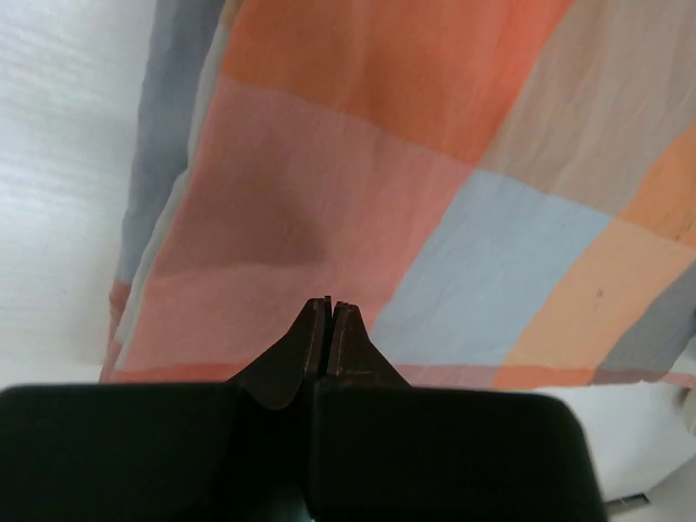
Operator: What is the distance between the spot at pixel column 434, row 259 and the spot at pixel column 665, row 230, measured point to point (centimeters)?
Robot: 15.1cm
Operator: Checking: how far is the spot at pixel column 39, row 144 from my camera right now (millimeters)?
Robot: 113mm
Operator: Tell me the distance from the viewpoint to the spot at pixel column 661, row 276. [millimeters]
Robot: 265mm
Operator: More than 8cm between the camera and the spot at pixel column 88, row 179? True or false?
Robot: True
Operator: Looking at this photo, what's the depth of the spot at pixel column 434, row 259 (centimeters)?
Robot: 18.3cm
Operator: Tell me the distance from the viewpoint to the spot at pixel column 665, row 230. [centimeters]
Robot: 23.6cm
